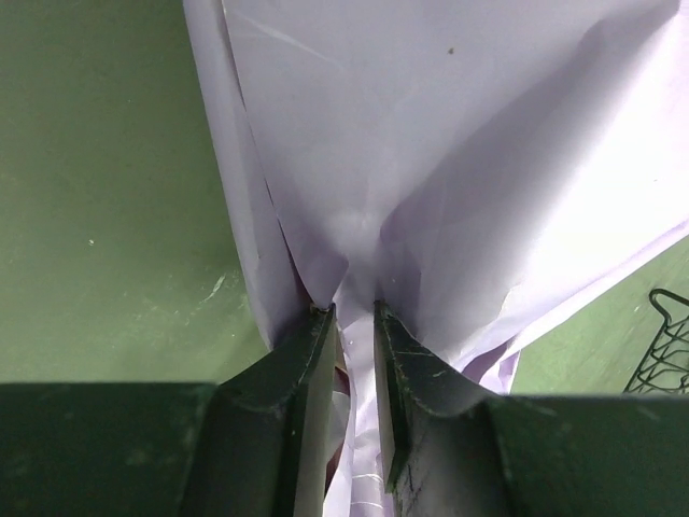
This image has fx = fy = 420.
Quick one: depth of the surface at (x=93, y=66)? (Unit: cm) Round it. The depth is 10 centimetres.
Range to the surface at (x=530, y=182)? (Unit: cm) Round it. Somewhere near 16 centimetres.
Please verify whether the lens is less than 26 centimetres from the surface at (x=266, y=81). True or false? True
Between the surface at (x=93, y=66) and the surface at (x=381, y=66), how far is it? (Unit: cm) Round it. I get 8 centimetres.
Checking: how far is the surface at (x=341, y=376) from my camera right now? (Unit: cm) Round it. Its depth is about 15 centimetres.
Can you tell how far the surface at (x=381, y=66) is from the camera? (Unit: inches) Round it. The surface at (x=381, y=66) sits about 5 inches away.
